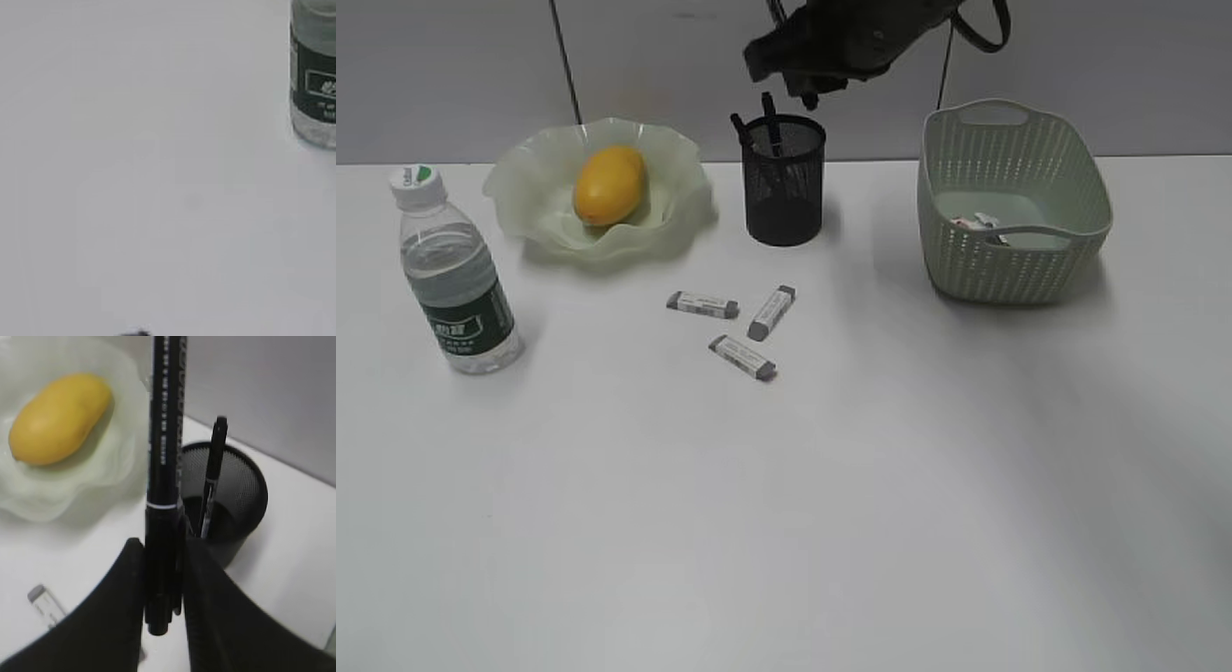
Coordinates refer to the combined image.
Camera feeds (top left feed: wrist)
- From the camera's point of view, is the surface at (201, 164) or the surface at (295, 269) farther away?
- The surface at (201, 164).
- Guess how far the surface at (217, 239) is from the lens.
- 17.1 inches.
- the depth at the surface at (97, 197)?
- 18.4 inches.
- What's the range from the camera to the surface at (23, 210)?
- 18.4 inches.
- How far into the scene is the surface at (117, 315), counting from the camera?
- 16.0 inches.
